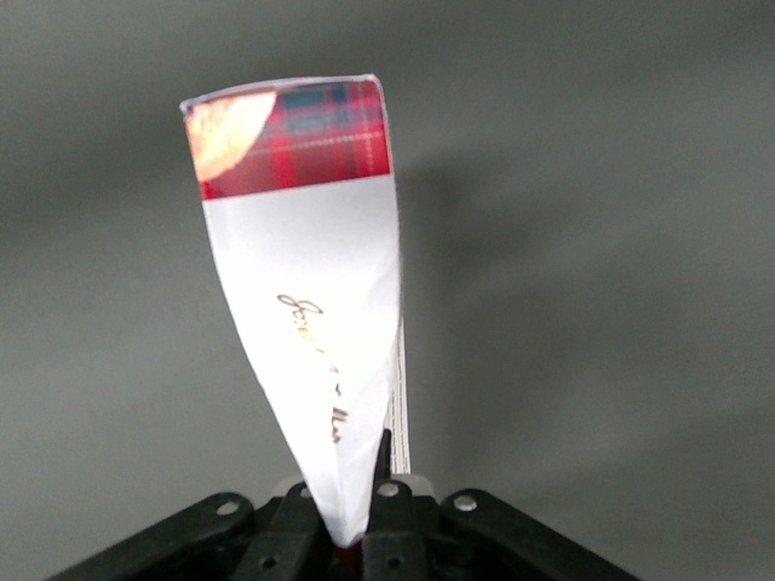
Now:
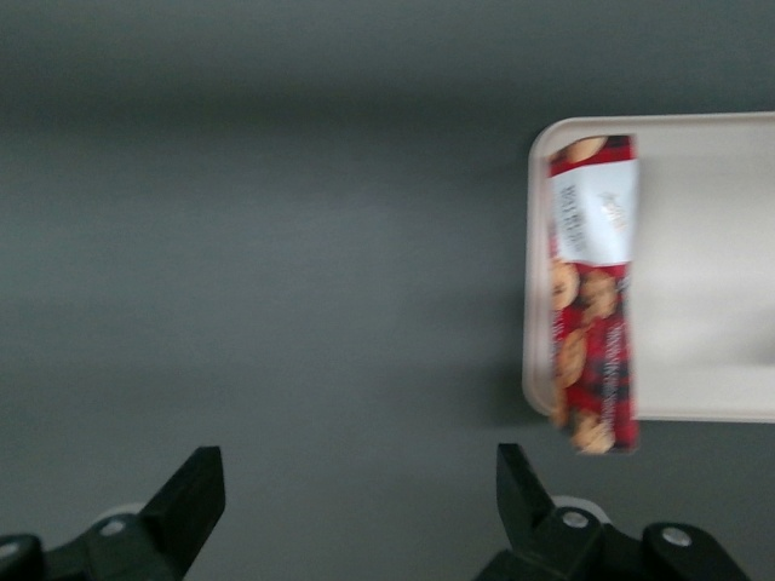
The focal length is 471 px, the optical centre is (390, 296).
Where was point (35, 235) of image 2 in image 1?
[133, 361]
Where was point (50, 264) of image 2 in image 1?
[169, 392]
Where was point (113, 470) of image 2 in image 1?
out of view
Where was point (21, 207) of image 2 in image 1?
[99, 331]
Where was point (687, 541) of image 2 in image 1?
on the gripper
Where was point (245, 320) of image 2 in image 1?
[475, 356]
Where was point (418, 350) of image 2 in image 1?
[750, 294]
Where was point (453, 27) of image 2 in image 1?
out of view
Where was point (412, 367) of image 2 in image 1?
[749, 322]
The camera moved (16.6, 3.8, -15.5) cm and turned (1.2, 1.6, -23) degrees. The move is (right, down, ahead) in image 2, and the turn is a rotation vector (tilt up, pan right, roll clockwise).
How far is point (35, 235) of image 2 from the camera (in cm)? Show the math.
Match in image 1: (133, 361)
Lens distortion: small
With the camera's turn undone = (133, 361) rotated by (-1.2, -1.6, 23) degrees = (109, 262)
Parallax in x = 109 - 35 = 74 px
Pixels from centre = 109 - 390 = -281 px
Depth = (focal length · move right - pixels from centre · move ahead) / parallax = (471 · 16.6 - (-281) · (-15.5)) / 74 = (7818.6 - 4355.5) / 74 = 3463.1 / 74 = 46.8 cm
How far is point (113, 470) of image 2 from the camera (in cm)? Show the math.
Match in image 1: out of view, so can't triangulate
Depth by eye ≈ 47.9 cm
